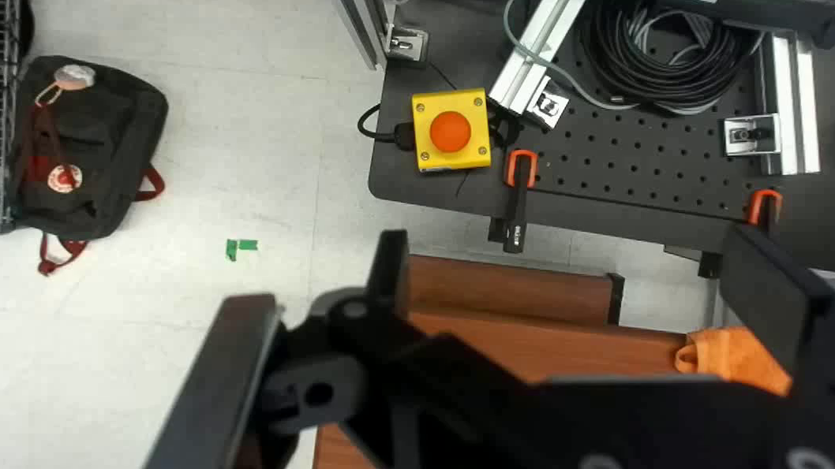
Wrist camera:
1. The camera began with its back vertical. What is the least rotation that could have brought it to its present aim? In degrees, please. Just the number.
82
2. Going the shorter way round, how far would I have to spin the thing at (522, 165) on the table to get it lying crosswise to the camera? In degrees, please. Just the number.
88
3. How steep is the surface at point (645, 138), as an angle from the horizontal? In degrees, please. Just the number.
2
